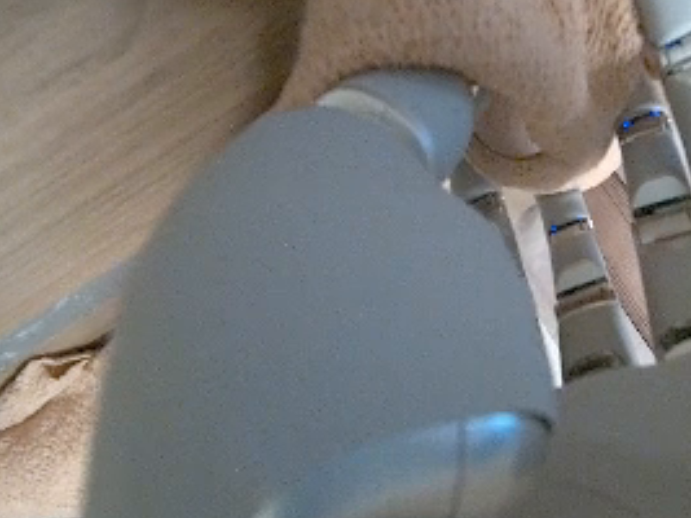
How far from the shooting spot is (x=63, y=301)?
0.140m

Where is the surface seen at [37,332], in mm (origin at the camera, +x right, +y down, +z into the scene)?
(-62, 14, 147)

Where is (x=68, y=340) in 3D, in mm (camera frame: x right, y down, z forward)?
(-61, 17, 158)

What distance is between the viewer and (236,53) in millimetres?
92

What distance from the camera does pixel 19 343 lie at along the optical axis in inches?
5.84

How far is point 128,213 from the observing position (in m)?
0.120

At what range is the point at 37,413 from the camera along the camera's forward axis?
189mm

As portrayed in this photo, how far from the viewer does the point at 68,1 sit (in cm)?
7.6

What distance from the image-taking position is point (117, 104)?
0.093 meters

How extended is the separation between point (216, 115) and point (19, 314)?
6.2 cm

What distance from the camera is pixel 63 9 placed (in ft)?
0.250

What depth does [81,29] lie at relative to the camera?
0.080 metres

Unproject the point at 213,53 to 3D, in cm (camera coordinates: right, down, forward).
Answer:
(-1.8, -2.8, 9.1)
